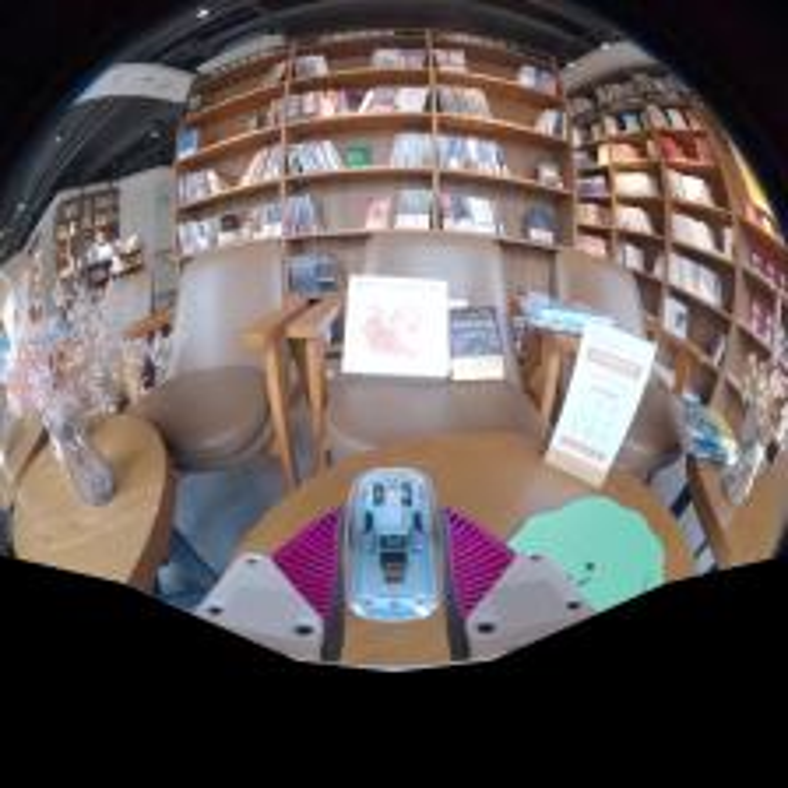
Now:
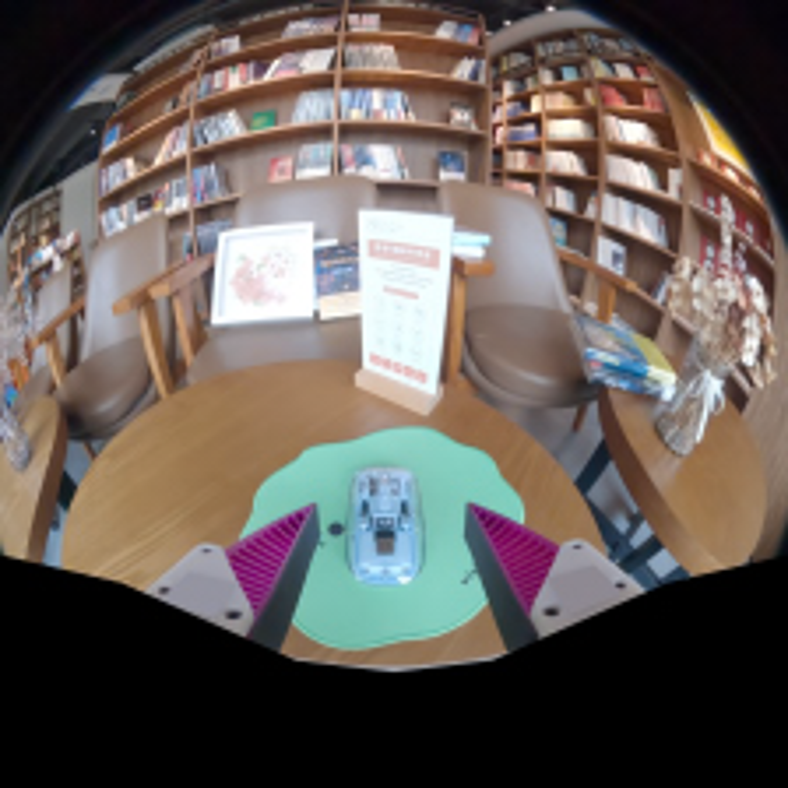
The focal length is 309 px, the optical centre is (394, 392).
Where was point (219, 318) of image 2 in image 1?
[350, 366]
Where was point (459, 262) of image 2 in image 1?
hidden
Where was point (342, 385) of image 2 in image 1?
[532, 460]
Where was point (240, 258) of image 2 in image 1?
[372, 307]
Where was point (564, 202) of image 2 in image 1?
[633, 260]
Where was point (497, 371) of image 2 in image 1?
hidden
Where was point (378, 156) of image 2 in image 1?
[475, 209]
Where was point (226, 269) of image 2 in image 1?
[357, 315]
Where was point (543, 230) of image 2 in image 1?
[634, 303]
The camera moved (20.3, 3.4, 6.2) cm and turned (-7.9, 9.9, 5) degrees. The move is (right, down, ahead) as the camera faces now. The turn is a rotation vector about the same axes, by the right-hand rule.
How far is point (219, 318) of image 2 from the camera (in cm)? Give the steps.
Same point in image 1: (350, 366)
Lens distortion: too large to triangulate
Depth by eye ≈ 73.0 cm
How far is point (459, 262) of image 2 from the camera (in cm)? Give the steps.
Same point in image 1: hidden, so can't triangulate
Depth by eye ≈ 56.3 cm
